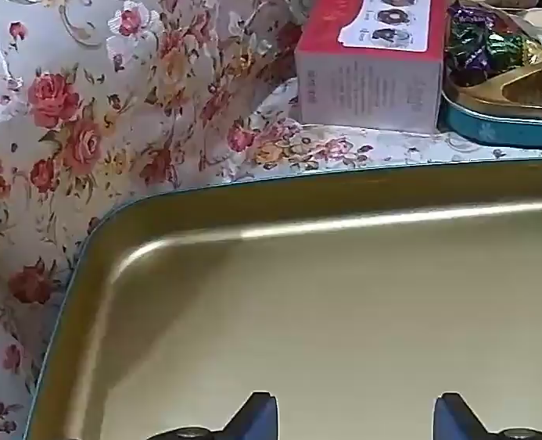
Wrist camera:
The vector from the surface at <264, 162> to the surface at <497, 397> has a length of 22.6 centimetres.
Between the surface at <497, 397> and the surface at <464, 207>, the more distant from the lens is the surface at <464, 207>.
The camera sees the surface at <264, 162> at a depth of 39.9 centimetres.
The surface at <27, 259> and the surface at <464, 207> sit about 23.9 centimetres from each other.
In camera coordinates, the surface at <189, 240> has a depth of 34.1 centimetres.
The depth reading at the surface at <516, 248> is 29.9 centimetres.
